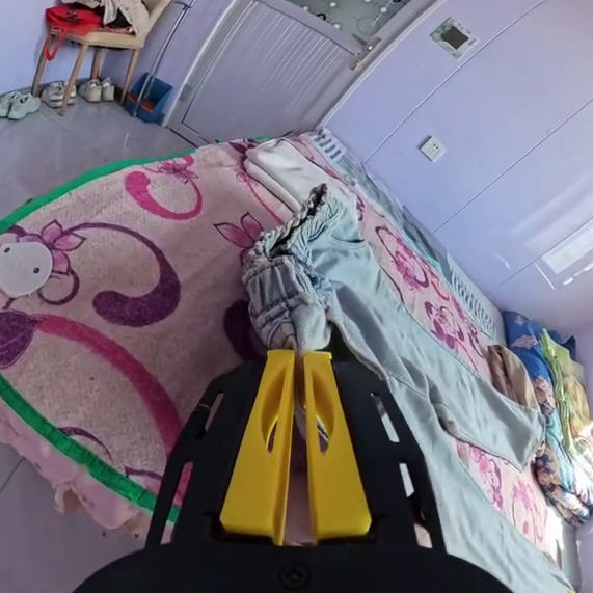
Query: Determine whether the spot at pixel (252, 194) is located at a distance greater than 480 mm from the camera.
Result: yes
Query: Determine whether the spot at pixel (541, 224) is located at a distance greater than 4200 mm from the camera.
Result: no
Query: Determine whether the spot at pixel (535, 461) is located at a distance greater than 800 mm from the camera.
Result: yes
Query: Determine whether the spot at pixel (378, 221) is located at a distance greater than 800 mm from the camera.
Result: yes
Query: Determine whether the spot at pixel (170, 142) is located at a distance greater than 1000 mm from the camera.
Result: yes
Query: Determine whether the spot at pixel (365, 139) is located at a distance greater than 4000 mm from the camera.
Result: no
